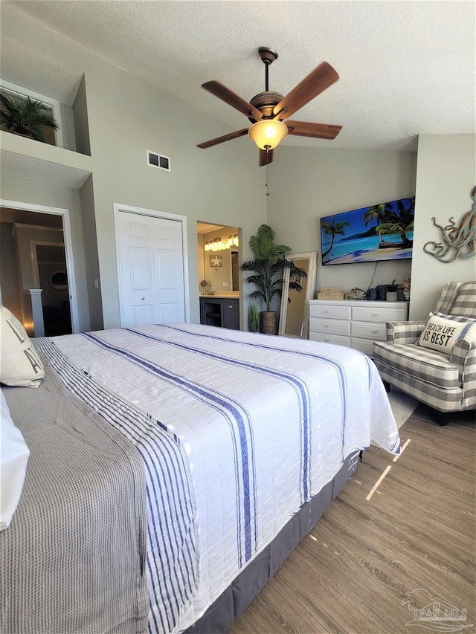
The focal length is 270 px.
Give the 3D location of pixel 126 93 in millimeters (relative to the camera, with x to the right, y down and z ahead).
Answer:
(-1382, -2764, 3340)

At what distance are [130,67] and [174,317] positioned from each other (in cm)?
311

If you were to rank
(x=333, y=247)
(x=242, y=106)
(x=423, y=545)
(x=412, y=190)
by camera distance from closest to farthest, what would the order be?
1. (x=423, y=545)
2. (x=242, y=106)
3. (x=412, y=190)
4. (x=333, y=247)

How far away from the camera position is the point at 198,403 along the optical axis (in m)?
0.87

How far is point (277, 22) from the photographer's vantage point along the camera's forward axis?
2154 millimetres

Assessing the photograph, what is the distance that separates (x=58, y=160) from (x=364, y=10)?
3.01m

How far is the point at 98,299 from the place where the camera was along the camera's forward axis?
3471 mm

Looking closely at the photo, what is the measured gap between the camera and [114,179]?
3.34m

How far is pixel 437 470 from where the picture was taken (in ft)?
5.36

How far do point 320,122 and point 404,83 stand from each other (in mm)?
1091

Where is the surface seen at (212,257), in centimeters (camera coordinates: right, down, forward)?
(-61, -142, 645)

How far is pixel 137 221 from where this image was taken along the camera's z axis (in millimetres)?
3646

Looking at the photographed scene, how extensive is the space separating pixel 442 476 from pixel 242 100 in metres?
2.83

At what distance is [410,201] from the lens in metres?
3.55

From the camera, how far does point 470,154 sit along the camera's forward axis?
9.56 feet

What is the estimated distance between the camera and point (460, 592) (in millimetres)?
1002

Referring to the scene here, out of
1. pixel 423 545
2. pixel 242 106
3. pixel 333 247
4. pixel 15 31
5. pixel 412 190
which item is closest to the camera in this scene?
pixel 423 545

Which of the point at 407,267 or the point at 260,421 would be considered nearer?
the point at 260,421

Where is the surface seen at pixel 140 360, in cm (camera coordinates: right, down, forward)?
(-50, 23, 140)

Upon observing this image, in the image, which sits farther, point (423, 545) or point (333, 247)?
point (333, 247)

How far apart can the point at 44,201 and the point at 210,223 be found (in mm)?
2239

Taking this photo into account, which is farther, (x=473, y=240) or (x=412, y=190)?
(x=412, y=190)

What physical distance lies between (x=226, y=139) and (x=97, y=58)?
2.03 m
